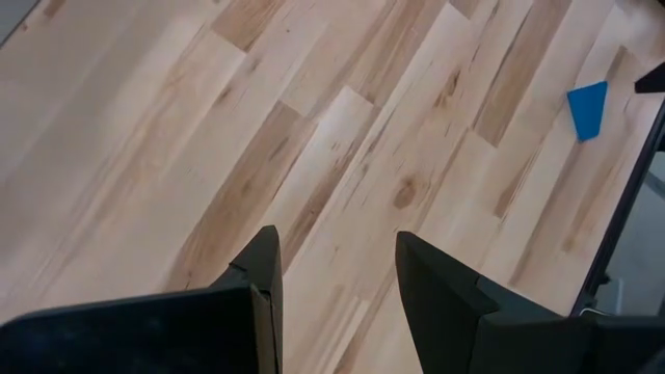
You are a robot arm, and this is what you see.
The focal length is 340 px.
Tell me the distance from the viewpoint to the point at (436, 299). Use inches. Estimated at 3.0in.
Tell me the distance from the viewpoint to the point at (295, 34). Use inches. Estimated at 12.1in.
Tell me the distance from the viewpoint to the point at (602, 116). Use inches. Estimated at 15.1in.
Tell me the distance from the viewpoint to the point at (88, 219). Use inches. Estimated at 10.3in.
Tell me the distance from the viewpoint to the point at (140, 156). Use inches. Estimated at 10.7in.
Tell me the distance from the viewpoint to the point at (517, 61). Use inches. Estimated at 14.6in.
